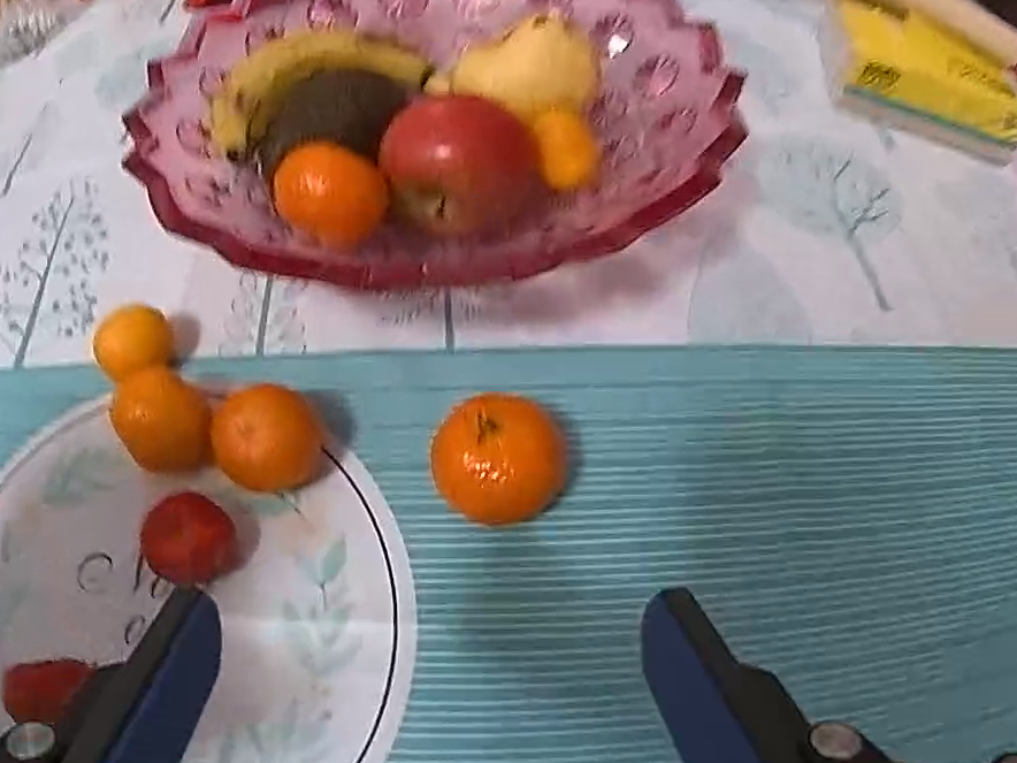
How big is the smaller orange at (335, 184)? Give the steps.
Real size: about 3.7 cm
Edge pixels: (307, 235), (354, 152)
Size in the image = sqrt((354 - 307)^2 + (235 - 152)^2) = 95 px
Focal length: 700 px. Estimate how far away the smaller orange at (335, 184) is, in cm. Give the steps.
Distance from the camera = focal length * real size / size in the image = 700 * 3.7 / 95 = 27.3 cm
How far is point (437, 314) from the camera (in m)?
0.296
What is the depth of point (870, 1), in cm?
32.7
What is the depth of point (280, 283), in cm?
31.0
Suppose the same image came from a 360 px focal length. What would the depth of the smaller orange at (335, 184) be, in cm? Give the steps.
Distance from the camera = focal length * real size / size in the image = 360 * 3.7 / 95 = 14.0 cm
